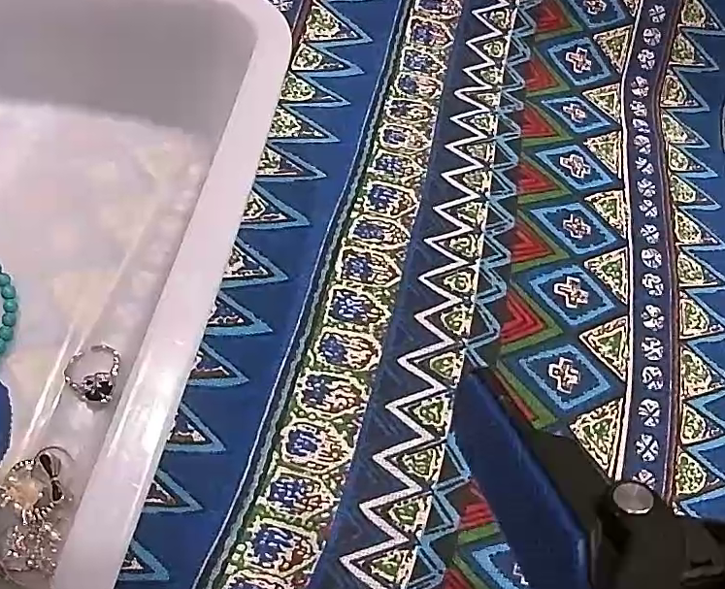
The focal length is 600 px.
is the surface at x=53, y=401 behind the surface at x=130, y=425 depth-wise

yes

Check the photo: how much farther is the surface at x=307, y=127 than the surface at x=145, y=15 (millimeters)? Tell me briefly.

56 millimeters.

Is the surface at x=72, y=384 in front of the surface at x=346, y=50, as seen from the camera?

yes

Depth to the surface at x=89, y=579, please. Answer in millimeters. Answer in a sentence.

I'd estimate 110 millimeters.

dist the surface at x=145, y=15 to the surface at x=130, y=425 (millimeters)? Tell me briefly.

Looks like 173 millimeters.

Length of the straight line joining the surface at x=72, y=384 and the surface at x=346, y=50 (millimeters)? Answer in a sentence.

It's about 210 millimeters.

